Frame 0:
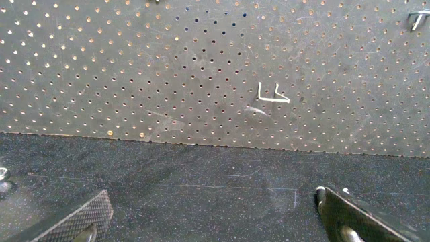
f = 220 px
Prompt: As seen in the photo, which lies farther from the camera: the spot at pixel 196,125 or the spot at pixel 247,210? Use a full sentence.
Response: Seen from the camera, of the spot at pixel 196,125 and the spot at pixel 247,210 the further one is the spot at pixel 196,125.

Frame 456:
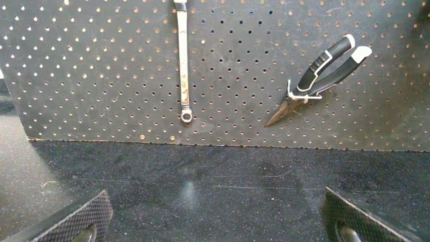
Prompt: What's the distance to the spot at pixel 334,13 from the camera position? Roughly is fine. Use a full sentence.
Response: Along the camera's viewing axis, the spot at pixel 334,13 is 284 millimeters out.

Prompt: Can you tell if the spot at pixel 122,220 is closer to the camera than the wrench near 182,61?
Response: yes

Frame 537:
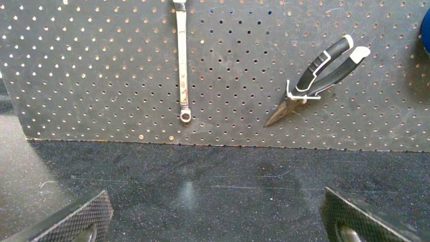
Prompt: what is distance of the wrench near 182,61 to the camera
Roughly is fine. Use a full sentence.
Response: Looking through the camera, the wrench near 182,61 is about 313 millimeters away.

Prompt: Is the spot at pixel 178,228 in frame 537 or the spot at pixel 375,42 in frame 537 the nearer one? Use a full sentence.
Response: Measured from the camera, the closer of the spot at pixel 178,228 in frame 537 and the spot at pixel 375,42 in frame 537 is the spot at pixel 178,228 in frame 537.

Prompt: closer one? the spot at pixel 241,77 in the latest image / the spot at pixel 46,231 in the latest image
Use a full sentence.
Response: Of the spot at pixel 241,77 in the latest image and the spot at pixel 46,231 in the latest image, the lower depth value goes to the spot at pixel 46,231 in the latest image.

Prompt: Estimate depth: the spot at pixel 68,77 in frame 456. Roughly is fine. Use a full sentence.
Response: The distance from the camera to the spot at pixel 68,77 in frame 456 is 339 millimeters.

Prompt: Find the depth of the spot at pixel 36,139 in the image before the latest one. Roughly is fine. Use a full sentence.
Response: The camera sees the spot at pixel 36,139 in the image before the latest one at a depth of 391 millimeters.

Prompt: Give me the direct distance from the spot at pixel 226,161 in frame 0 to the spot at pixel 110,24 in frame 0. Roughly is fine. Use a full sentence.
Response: The actual distance between the spot at pixel 226,161 in frame 0 and the spot at pixel 110,24 in frame 0 is close to 259 millimeters.

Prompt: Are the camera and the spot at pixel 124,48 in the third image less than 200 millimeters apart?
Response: no

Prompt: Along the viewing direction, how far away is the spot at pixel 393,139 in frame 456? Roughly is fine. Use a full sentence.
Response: Seen from the camera, the spot at pixel 393,139 in frame 456 lies at a depth of 358 millimeters.

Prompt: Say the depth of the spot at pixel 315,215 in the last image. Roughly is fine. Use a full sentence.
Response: The photo places the spot at pixel 315,215 in the last image at a depth of 262 millimeters.

